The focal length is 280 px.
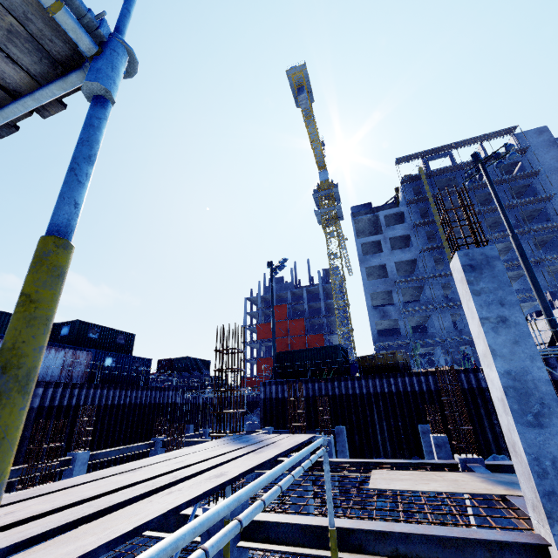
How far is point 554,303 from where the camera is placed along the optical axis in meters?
15.3

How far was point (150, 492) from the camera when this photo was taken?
1628 mm

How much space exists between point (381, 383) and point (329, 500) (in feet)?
60.8

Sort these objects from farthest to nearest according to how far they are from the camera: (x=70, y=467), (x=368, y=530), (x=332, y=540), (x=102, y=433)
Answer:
1. (x=102, y=433)
2. (x=70, y=467)
3. (x=368, y=530)
4. (x=332, y=540)

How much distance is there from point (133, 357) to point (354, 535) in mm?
24344

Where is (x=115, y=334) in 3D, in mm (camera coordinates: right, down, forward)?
(-15079, 5107, 25734)

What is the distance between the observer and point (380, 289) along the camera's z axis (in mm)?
38438

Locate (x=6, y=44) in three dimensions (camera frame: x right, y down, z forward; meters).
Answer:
(-1.22, -1.05, 1.25)

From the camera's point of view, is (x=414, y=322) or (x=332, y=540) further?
(x=414, y=322)

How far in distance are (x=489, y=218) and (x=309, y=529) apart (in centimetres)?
4469

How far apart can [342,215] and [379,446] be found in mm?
49098

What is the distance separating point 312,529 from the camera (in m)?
4.48

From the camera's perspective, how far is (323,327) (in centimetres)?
6338

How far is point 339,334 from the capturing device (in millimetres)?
48938

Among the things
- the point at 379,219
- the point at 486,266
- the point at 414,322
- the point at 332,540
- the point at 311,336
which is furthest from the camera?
the point at 311,336

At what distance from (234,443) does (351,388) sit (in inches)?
757

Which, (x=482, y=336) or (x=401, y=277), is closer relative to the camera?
(x=482, y=336)

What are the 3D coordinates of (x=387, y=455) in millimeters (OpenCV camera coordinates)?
(7216, 11737, 18547)

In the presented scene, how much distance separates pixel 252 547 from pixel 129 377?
22.8 m

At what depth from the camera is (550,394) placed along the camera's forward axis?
3938 mm

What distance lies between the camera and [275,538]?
4.59 metres

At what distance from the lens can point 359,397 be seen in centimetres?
2030

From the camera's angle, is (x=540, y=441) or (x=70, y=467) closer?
(x=540, y=441)
